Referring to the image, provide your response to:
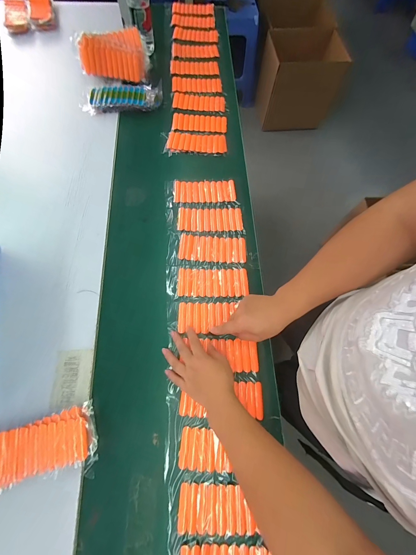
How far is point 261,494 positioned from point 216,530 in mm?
240

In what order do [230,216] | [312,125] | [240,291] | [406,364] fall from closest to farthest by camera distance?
[406,364]
[240,291]
[230,216]
[312,125]

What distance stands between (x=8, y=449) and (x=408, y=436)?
541mm

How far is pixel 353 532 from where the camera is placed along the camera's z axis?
8.91 inches

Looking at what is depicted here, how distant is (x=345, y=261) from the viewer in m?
0.335

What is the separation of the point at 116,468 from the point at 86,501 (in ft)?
0.194

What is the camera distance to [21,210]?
589mm

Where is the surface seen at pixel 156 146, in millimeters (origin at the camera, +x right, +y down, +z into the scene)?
(-145, -367, 671)

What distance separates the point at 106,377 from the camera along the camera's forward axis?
472mm

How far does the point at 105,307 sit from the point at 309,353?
1.315ft

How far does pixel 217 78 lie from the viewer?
773 mm

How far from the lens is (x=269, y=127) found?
6.248 ft

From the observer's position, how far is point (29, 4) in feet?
2.701

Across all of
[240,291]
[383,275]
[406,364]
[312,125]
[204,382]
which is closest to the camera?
[406,364]

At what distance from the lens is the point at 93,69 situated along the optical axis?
702 mm

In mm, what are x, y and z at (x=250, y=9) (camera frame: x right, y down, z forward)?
(262, -1640, 1464)

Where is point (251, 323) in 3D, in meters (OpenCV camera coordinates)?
(0.073, 0.077, 0.409)

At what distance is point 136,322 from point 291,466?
14.68 inches

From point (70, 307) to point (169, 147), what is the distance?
1.577 feet

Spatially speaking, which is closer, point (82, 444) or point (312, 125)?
point (82, 444)

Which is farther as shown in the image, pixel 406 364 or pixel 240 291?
pixel 240 291

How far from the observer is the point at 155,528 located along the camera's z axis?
15.48 inches

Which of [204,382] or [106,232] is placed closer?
[204,382]
